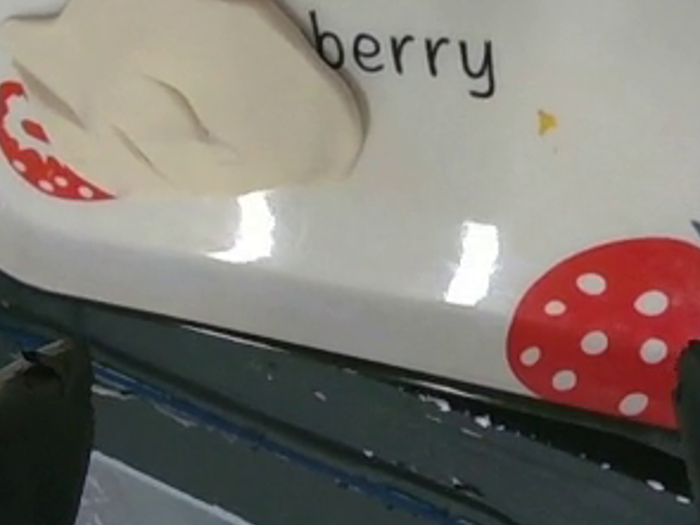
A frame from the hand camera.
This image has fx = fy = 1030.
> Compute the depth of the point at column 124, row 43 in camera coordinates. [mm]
302 mm
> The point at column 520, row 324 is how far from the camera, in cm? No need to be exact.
30 cm
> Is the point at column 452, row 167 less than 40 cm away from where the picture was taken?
yes
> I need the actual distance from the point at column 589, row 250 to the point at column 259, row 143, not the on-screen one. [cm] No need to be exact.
10 cm
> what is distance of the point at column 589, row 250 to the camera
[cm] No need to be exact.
27 cm
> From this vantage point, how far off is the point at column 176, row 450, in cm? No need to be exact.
44 cm
